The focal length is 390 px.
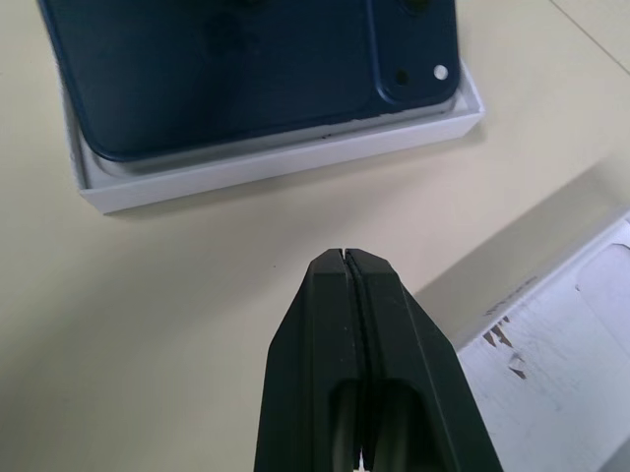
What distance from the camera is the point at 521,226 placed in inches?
7.07

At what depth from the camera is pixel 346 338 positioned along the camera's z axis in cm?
6.3

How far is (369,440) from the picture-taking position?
0.063m

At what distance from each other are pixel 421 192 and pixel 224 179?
0.290ft

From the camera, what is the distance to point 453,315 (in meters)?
0.161

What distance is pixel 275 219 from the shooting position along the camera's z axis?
0.164 meters

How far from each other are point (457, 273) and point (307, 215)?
70 mm

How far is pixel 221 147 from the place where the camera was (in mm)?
157

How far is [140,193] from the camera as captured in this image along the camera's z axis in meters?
0.150

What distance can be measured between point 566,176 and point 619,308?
67 millimetres

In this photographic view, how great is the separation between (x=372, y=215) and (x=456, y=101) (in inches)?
2.84

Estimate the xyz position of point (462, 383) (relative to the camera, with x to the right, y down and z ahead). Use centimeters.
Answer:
(2.4, 2.3, 6.1)

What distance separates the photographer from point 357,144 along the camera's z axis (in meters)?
0.168

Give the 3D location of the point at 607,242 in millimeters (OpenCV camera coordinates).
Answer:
(139, 3, 179)

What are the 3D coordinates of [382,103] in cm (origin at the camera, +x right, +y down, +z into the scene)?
(3.1, -5.7, 16.7)

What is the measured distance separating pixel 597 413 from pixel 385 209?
0.382 feet

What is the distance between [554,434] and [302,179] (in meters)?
0.143

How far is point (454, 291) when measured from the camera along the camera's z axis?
0.165 meters

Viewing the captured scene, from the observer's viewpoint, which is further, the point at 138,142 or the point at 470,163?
the point at 470,163
